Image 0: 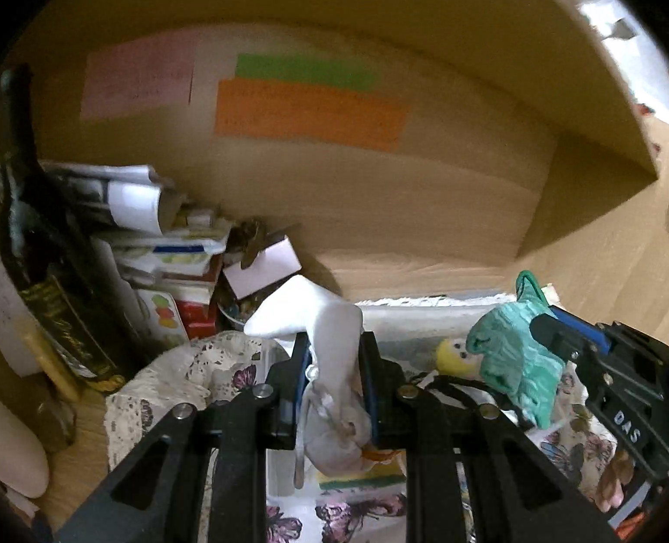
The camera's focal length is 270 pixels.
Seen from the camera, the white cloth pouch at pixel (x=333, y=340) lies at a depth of 10.1 centimeters.
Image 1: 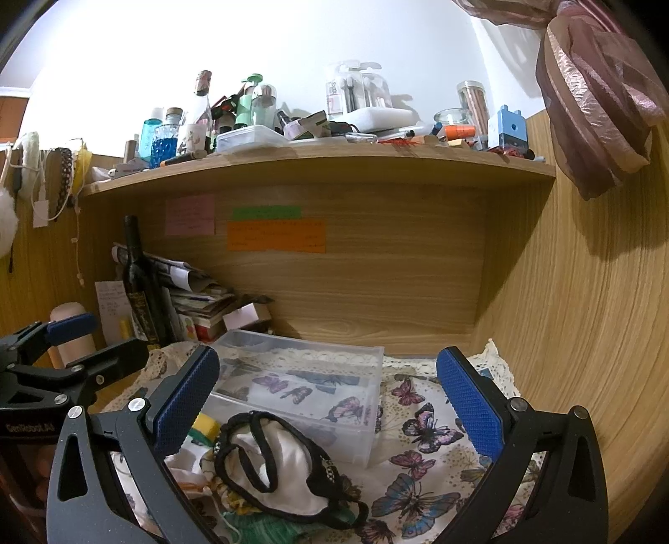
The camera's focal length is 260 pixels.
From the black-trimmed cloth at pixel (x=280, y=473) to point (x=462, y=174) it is 38.6 centimeters.
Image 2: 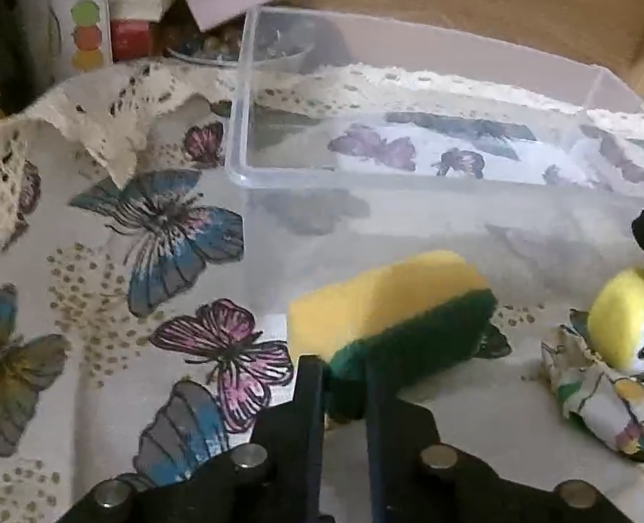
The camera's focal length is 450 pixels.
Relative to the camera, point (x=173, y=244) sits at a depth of 19.7 centimeters.
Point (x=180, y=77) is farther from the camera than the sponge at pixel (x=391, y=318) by 10.1 centimeters.
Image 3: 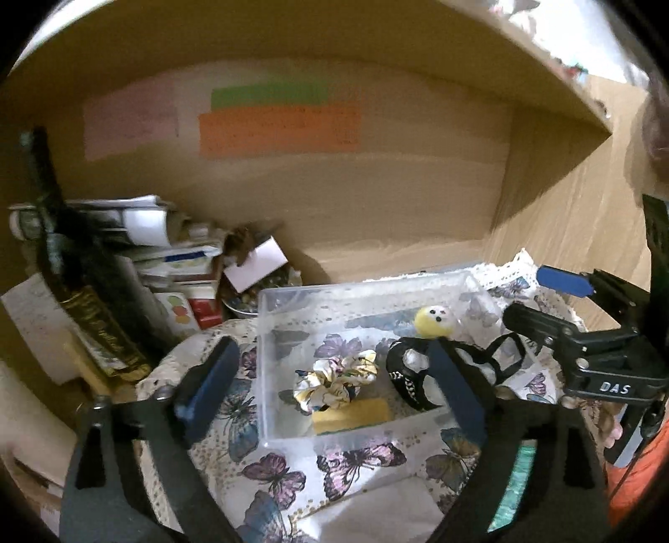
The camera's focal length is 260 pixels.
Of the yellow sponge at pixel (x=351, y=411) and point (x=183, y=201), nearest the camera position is the yellow sponge at pixel (x=351, y=411).
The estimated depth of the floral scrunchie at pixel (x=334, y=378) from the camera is 20.6 centimeters.
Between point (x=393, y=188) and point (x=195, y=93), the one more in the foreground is point (x=195, y=93).
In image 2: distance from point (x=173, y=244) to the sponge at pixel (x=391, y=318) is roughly 11.4 centimeters
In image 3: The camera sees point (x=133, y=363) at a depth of 17.8 centimeters.
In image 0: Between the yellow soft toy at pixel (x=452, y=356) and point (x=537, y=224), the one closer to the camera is the yellow soft toy at pixel (x=452, y=356).
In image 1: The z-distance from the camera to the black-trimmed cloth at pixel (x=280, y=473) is 16.7 centimeters.
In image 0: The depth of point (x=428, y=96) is 22.0 centimeters.
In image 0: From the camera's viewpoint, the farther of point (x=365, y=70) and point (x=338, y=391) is point (x=365, y=70).
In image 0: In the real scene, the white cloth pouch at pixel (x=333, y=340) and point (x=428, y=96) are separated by 25.8 centimeters, point to point.
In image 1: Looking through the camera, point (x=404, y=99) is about 38.7 centimeters away.
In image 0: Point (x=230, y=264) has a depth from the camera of 23.8 centimeters.
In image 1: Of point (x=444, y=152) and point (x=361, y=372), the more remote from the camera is point (x=361, y=372).
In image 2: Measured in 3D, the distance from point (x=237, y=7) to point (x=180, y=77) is 7.1 centimeters.
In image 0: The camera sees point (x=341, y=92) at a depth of 20.9 centimeters.
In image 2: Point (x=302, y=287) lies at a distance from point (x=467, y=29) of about 27.0 centimeters.
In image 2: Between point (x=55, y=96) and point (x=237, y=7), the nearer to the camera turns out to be point (x=55, y=96).
